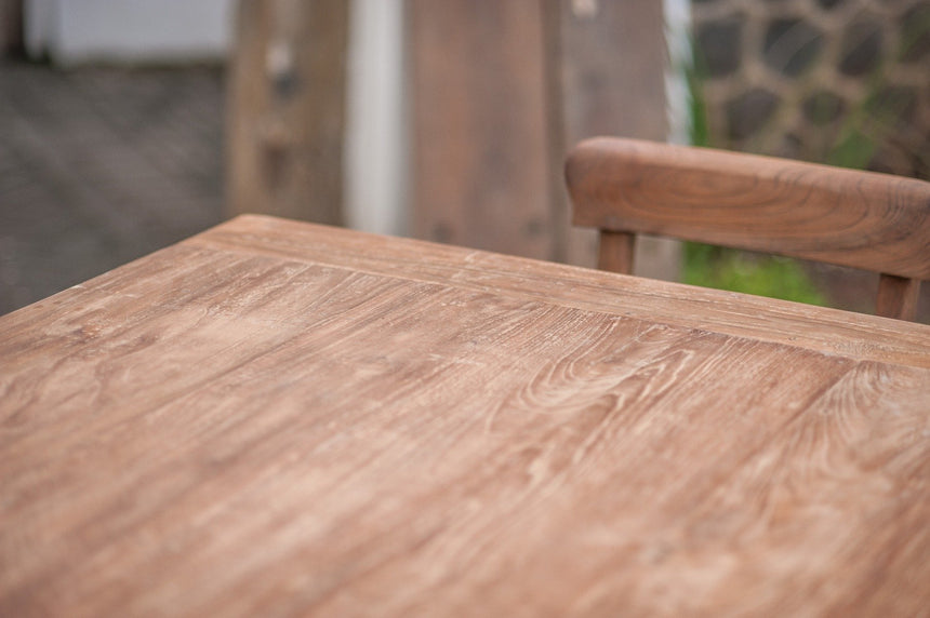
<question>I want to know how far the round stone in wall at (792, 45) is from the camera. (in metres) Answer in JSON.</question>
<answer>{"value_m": 4.2}</answer>
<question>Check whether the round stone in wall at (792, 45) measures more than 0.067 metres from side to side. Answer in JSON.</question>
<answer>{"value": true}</answer>
